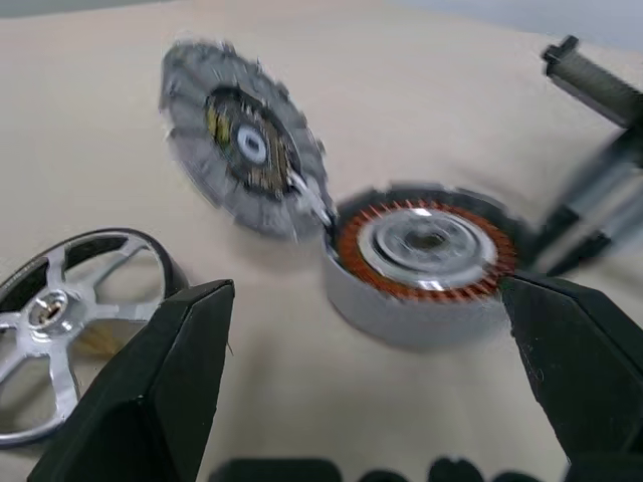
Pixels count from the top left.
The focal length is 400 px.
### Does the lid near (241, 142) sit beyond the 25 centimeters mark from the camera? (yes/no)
No

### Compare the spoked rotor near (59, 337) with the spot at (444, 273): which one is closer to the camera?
spoked rotor near (59, 337)

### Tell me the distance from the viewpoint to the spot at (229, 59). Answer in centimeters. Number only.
14.7

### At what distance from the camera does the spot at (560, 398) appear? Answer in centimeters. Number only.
7.7

